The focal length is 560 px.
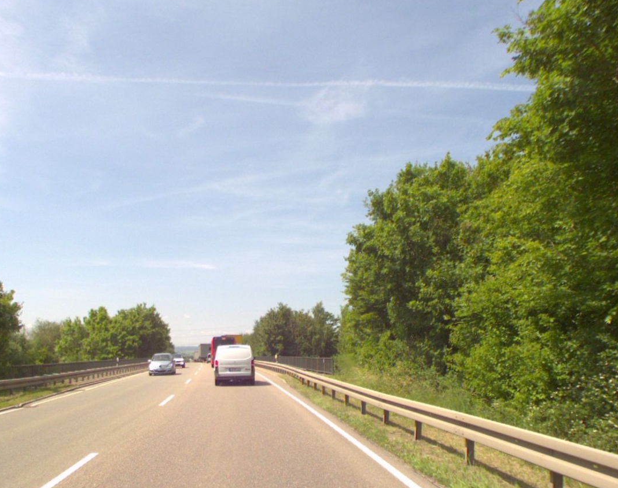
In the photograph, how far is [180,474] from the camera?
20.8 feet

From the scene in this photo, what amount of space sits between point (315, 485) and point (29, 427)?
313 inches

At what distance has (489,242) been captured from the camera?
1677 centimetres

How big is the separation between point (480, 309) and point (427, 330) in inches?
230

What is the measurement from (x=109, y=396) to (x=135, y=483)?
48.7ft

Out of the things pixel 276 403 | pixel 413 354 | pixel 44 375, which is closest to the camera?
pixel 276 403

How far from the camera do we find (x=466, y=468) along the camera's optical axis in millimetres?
6028

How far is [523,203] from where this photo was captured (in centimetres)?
1107

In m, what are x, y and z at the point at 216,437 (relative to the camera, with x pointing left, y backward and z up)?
(1.64, -9.34, -3.35)

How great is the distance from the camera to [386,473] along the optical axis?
22.0 feet

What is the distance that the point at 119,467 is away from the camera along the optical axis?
6862 millimetres

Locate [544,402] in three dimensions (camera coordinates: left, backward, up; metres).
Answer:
(-4.09, -10.23, -2.82)

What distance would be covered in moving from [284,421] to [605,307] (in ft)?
20.6

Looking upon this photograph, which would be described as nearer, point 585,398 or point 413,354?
point 585,398

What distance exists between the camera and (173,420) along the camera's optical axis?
466 inches

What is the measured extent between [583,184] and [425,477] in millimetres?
4897

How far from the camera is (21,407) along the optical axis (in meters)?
15.4

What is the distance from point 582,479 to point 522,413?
6260 millimetres

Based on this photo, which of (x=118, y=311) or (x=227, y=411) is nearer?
(x=227, y=411)

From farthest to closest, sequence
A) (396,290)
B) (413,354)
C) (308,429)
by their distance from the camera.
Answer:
(396,290) > (413,354) > (308,429)

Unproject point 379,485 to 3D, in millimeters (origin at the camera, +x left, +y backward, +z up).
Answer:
(-788, -6155, -2698)

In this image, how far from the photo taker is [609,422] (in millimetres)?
8387

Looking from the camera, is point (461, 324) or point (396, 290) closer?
point (461, 324)
